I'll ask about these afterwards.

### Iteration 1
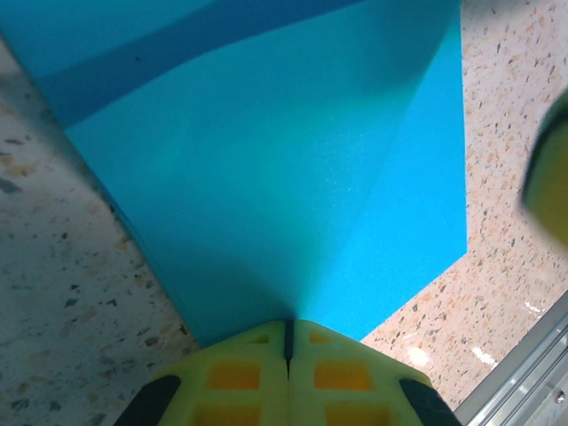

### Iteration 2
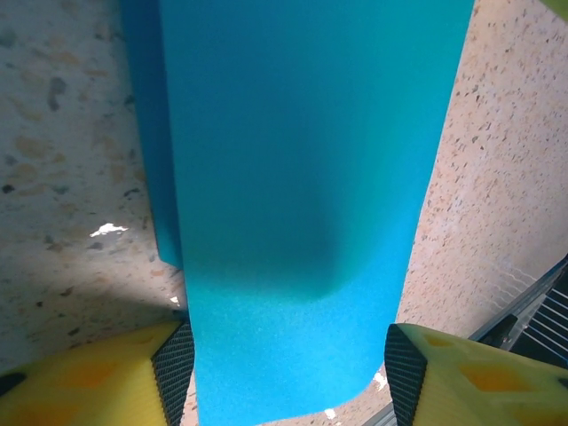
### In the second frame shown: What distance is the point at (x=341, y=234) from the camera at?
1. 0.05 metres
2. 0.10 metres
2.

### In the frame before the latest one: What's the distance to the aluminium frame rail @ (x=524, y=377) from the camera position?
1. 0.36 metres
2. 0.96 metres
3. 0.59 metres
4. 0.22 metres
4.

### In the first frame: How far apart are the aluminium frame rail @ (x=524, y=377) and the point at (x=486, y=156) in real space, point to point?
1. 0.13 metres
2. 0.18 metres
2.

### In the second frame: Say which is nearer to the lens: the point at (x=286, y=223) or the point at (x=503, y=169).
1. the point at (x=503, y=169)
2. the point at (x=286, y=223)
2.

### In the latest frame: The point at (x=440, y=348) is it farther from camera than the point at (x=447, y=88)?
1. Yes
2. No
2.

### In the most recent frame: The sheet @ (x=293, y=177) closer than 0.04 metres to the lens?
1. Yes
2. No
2.

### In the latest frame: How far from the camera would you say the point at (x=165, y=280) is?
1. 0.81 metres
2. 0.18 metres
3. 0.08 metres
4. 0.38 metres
3.

